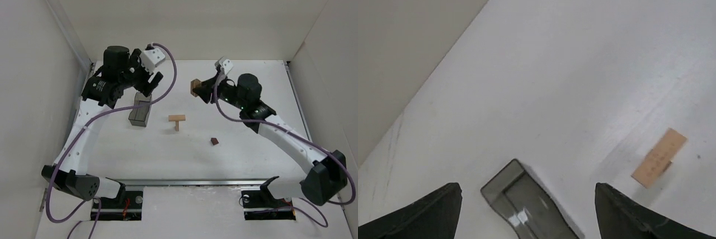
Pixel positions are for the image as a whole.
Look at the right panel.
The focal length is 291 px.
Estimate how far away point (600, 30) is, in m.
0.497
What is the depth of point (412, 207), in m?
0.109
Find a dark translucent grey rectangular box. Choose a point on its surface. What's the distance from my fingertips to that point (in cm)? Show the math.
Where the fingertips would meet: pixel (525, 189), depth ~ 14.9 cm
Dark translucent grey rectangular box: pixel (531, 216), depth ~ 48.8 cm
Ahead = object depth - fingertip depth = 48.8 - 14.9 = 33.9 cm
Right of the fingertips ~ -0.3 cm
Down from the fingertips ~ 8.2 cm
Straight-line distance = sqrt(ahead**2 + right**2 + down**2) = sqrt(33.9**2 + (-0.3)**2 + 8.2**2) = 34.9 cm
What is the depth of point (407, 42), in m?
0.503
